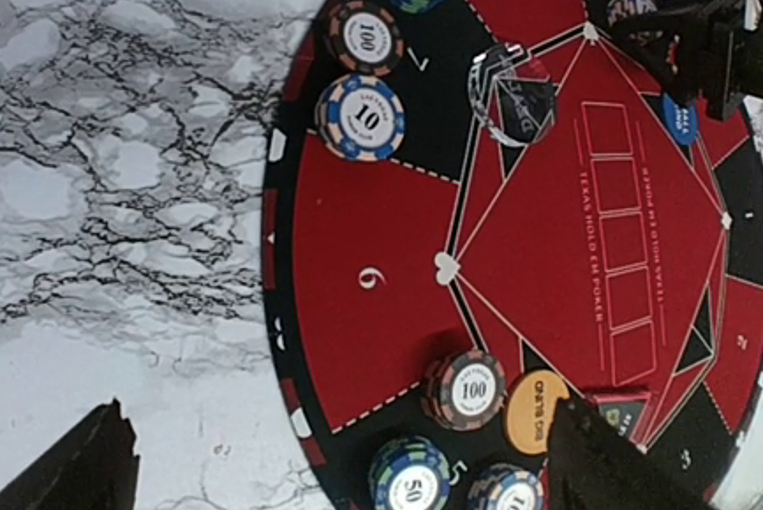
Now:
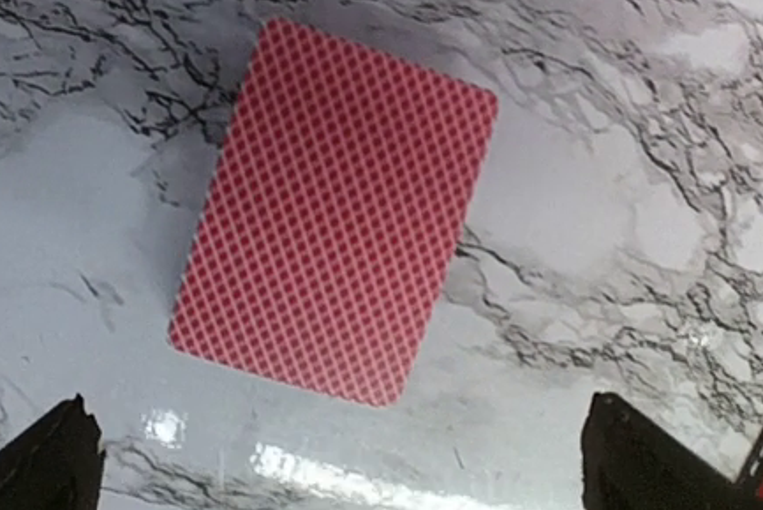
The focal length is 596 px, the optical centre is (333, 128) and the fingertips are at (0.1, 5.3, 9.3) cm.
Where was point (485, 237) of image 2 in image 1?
out of view
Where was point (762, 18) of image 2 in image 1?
[66, 2]
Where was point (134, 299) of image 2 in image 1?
out of view
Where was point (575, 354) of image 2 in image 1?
[8, 309]
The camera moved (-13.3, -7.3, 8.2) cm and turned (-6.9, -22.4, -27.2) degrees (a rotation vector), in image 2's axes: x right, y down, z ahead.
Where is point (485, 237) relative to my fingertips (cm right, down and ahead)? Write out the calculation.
In image 1: out of view, so can't triangulate
Depth by eye ≈ 16.7 cm
Right of the camera = (x - centre x) * depth / focal length = (485 - 333) * 16.7 / 596 = 4.3 cm
Down from the camera = (y - centre y) * depth / focal length = (237 - 128) * 16.7 / 596 = 3.1 cm
From the fingertips = (right, down, depth) - fingertips = (4.3, 3.1, 16.7) - (0.1, 5.3, 9.3) = (4.2, -2.2, 7.4) cm
If I closed now, would that point be between the fingertips? no
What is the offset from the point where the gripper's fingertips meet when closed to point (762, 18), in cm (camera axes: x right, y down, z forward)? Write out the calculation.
In image 1: (66, 2)
Lens distortion: too large to triangulate
Depth by eye ≈ 17.6 cm
Right of the camera ≈ 15.6 cm
Down from the camera ≈ -4.0 cm
From the fingertips = (right, down, depth) - fingertips = (15.6, -4.0, 17.6) - (0.1, 5.3, 9.3) = (15.5, -9.3, 8.3) cm
If I closed now, would that point be between the fingertips? no
